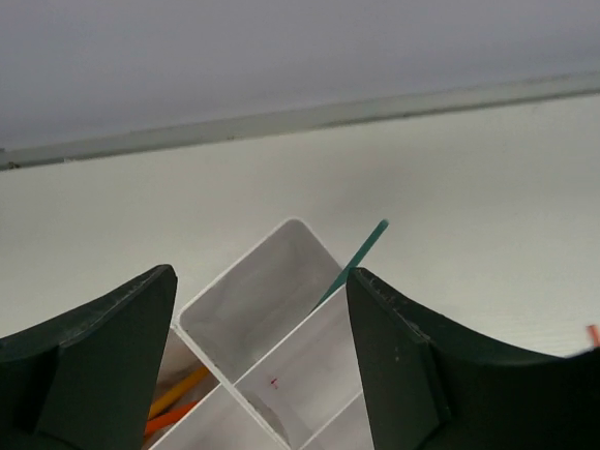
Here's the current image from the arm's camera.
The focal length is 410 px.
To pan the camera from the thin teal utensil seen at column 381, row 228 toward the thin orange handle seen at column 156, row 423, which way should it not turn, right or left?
Right.

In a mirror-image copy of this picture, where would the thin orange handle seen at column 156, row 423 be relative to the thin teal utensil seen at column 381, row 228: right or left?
Right.

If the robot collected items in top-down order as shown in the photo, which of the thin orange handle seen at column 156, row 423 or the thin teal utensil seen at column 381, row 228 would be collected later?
The thin orange handle.

